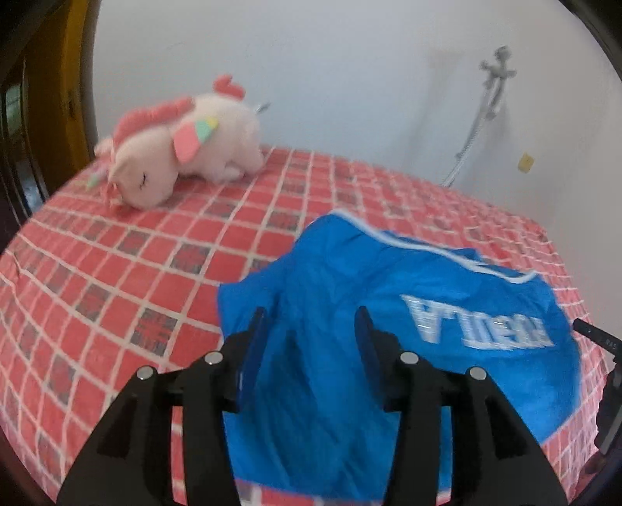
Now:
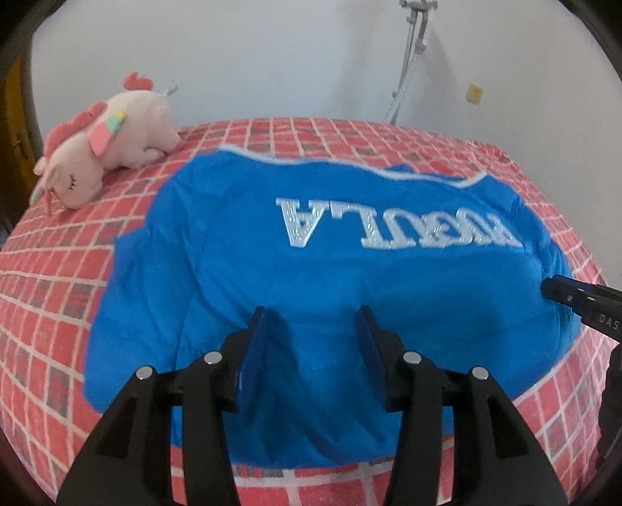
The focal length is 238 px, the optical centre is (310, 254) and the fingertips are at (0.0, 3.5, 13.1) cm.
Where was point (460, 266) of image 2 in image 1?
[513, 366]
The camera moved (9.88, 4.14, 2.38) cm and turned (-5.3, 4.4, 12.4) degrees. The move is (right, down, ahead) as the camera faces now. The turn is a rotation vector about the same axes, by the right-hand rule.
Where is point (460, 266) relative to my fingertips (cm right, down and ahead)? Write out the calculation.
Match in image 1: (513, 366)
Lens distortion: too large to triangulate
Depth ≈ 15.6 cm
Right of the camera ≈ 11.4 cm
Down from the camera ≈ 0.9 cm
Offset = (right, down, depth) - fingertips = (11.4, 0.9, 15.6) - (0.0, 3.5, 13.1) = (11.4, -2.6, 2.5) cm
Would the fingertips close on that exact spot? no
